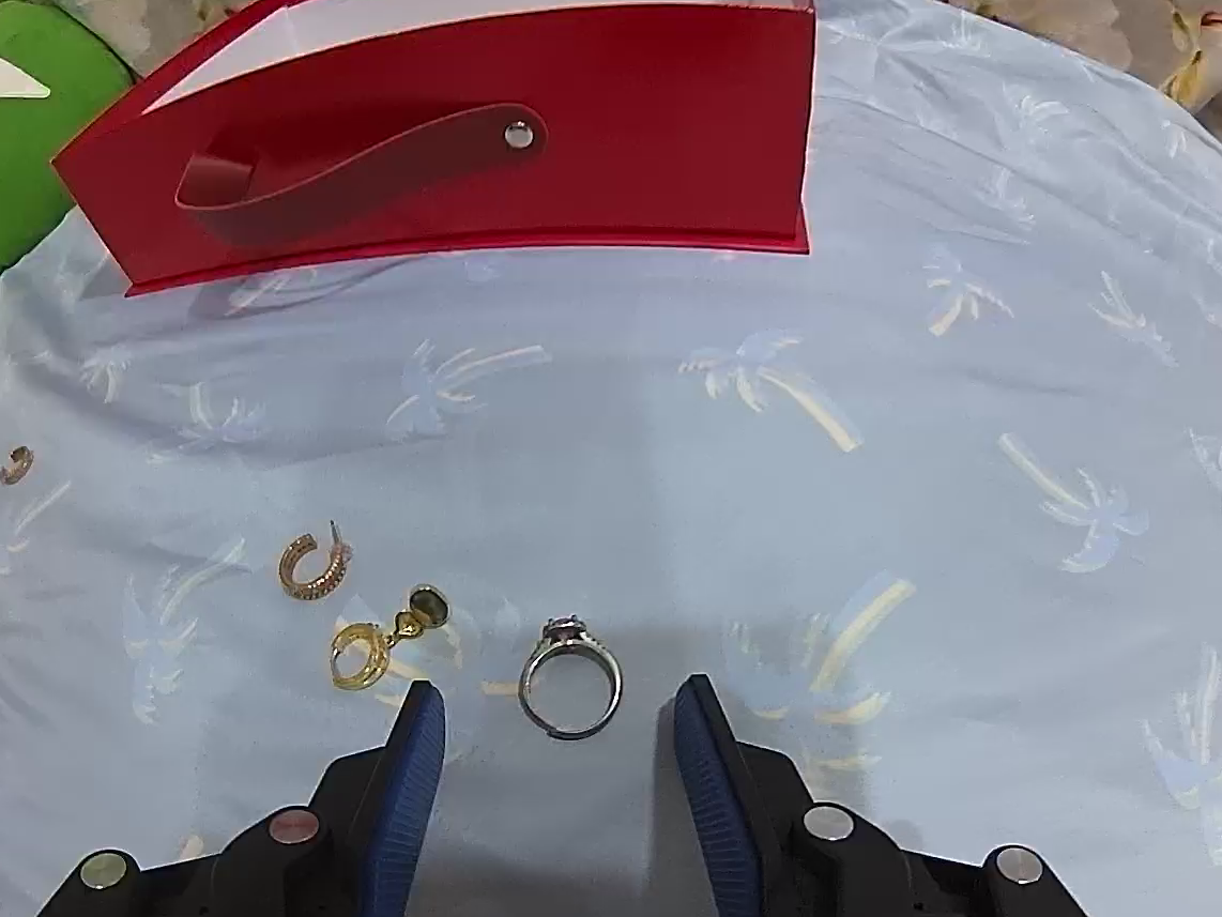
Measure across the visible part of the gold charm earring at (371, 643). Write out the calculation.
Physical size ~ 3.1 cm
Endpoints: (332, 676), (438, 591)
Apparent size = sqrt((438 - 332)**2 + (676 - 591)**2) = 136 px
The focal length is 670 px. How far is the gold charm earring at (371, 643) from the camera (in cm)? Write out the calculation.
Distance = focal length * physical size / apparent size = 670 * 3.1 / 136 = 15.3 cm
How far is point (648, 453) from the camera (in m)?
0.166
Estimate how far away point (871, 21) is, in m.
0.286
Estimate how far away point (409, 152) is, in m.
0.190
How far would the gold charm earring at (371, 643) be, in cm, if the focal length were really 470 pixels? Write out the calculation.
Distance = focal length * physical size / apparent size = 470 * 3.1 / 136 = 10.7 cm
